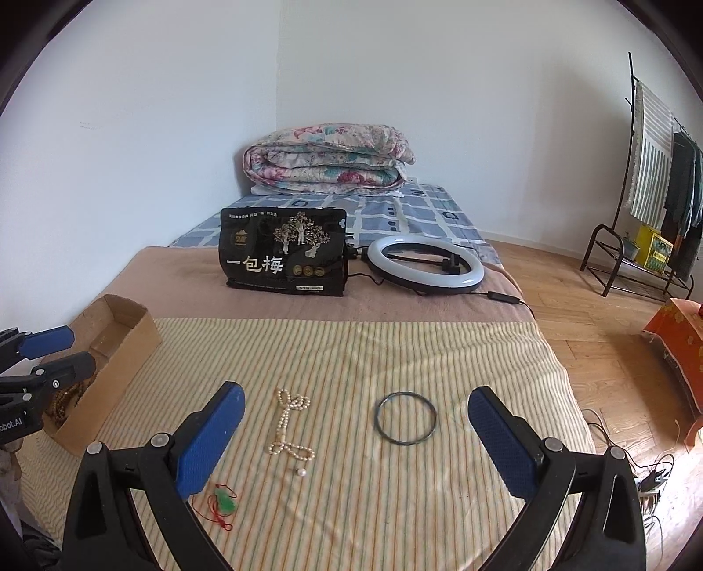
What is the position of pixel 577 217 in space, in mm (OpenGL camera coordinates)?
(1621, 639, -1374)

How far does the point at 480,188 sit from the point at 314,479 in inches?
67.85

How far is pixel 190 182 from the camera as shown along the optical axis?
0.780 m

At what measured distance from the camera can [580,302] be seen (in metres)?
1.078

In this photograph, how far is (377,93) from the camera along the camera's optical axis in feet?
3.897

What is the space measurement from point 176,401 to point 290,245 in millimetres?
306

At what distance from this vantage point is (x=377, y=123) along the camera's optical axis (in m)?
1.299

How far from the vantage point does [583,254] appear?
1522 millimetres

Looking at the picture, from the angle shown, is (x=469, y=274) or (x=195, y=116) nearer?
(x=469, y=274)

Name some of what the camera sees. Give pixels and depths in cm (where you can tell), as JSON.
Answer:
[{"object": "brown bead string", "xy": [70, 397]}, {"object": "ring light", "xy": [425, 263]}, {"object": "pearl necklace", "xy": [283, 426]}, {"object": "open cardboard box", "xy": [112, 358]}, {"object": "dark bangle", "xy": [406, 418]}, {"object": "folded floral quilt", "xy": [327, 160], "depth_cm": 104.1}]

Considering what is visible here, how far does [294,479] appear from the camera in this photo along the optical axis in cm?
22.1

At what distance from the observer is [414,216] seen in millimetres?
911

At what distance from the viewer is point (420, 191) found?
130.0cm

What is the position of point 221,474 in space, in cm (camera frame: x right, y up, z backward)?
(-13.5, -17.3, -21.4)

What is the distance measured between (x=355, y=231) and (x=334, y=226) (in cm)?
34.7

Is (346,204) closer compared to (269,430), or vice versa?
(269,430)

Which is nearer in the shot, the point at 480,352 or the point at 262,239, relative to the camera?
the point at 480,352

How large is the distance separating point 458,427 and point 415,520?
0.119m
